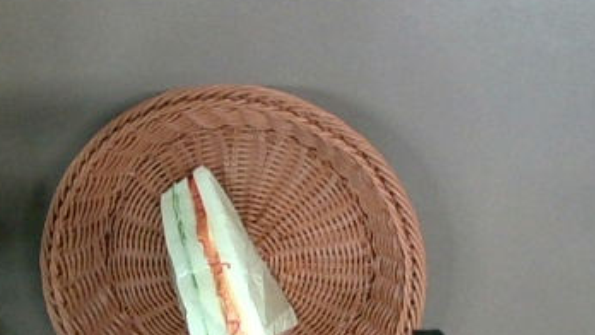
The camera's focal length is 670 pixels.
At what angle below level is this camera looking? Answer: 76°
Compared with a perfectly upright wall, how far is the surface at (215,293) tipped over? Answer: 48°
